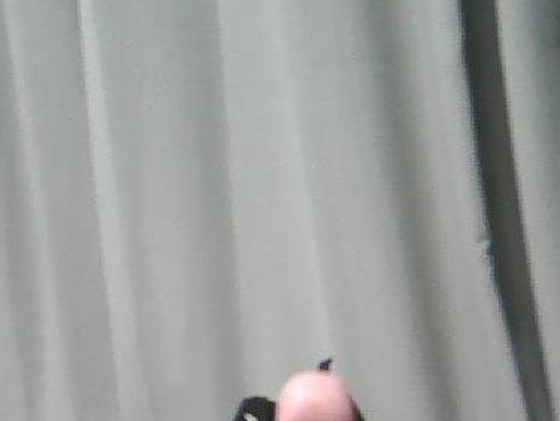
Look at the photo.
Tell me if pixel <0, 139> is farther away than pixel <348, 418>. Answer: Yes
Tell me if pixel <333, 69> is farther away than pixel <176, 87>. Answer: No
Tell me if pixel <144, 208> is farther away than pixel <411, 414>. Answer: Yes
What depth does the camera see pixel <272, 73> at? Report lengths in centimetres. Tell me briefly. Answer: Depth: 69 cm.
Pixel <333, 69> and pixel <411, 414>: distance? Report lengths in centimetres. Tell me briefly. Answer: It's about 32 cm.
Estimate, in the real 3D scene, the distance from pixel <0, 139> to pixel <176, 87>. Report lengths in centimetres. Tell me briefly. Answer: 30 cm or so.
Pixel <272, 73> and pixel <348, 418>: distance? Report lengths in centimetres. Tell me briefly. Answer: ~63 cm
